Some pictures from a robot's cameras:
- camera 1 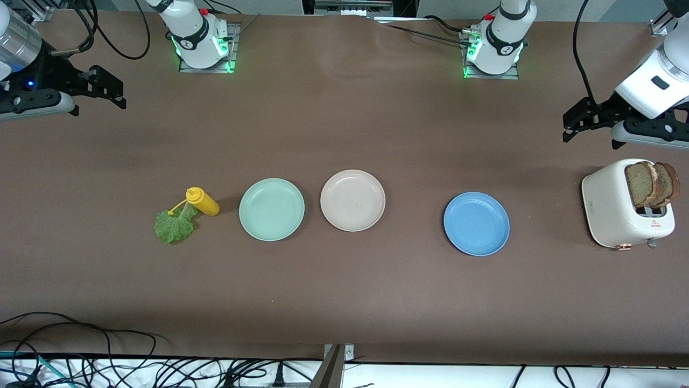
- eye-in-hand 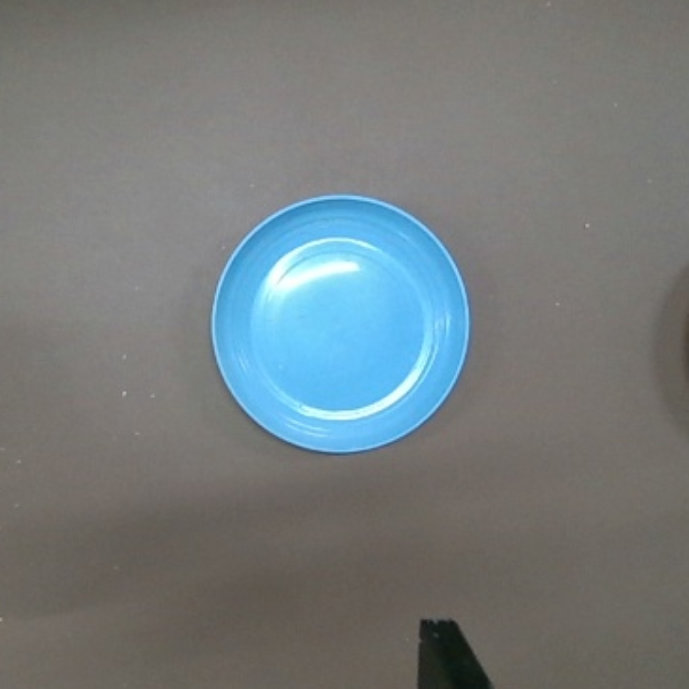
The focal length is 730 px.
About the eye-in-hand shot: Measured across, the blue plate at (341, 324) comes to 200 mm.
